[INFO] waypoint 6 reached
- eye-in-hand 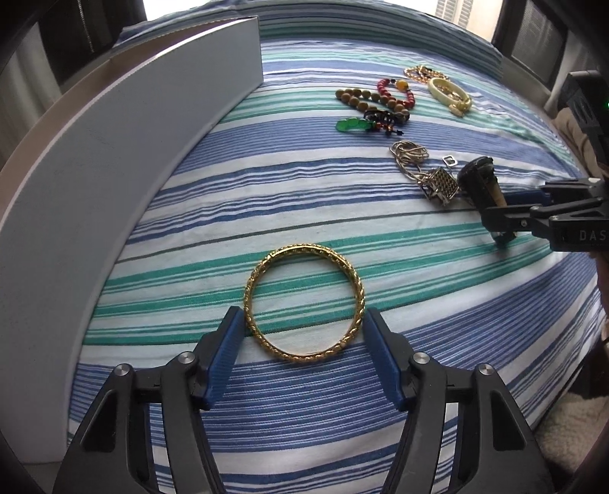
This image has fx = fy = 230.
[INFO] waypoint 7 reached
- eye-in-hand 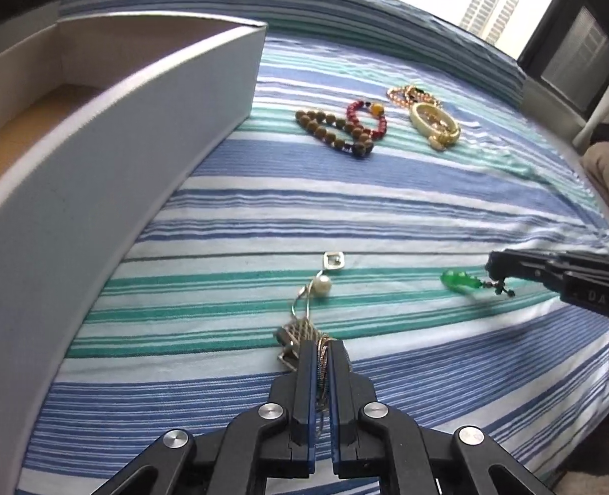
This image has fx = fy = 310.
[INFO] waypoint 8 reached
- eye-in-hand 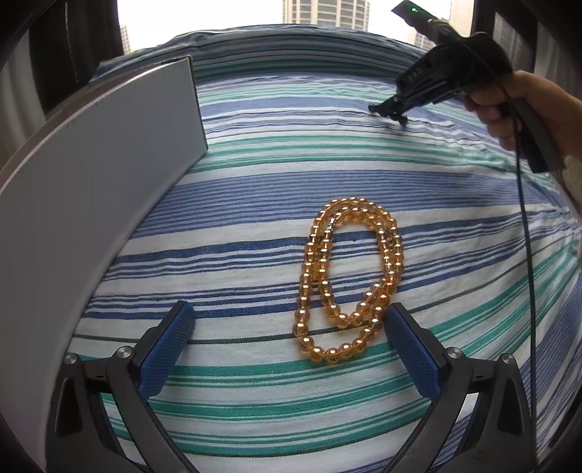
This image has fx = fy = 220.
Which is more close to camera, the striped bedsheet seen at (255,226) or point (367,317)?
point (367,317)

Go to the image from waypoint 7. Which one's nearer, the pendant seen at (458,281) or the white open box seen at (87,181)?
the white open box

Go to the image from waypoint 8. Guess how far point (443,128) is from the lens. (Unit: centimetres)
26.0 centimetres

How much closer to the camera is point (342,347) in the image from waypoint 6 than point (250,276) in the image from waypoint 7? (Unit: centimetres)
6.7 centimetres

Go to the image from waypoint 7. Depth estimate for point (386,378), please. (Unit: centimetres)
16.6 centimetres

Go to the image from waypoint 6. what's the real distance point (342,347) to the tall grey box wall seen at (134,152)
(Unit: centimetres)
18.8 centimetres

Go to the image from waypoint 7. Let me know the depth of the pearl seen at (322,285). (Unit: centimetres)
18.9 centimetres

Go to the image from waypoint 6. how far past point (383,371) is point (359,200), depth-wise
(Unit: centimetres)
7.7 centimetres

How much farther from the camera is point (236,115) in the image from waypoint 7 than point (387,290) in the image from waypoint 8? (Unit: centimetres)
14.8 centimetres

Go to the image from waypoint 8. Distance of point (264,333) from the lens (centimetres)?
10.4 centimetres

